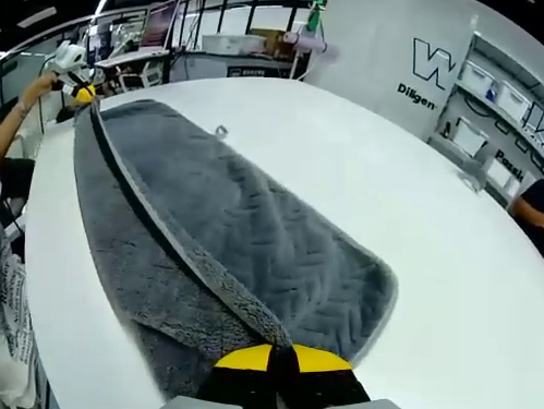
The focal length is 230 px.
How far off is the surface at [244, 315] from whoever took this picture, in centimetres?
12.7 centimetres.
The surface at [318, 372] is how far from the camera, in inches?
2.8 inches.
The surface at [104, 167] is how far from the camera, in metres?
0.253 metres.
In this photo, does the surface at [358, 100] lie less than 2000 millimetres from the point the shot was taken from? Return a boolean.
False
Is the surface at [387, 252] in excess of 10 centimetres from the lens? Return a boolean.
True
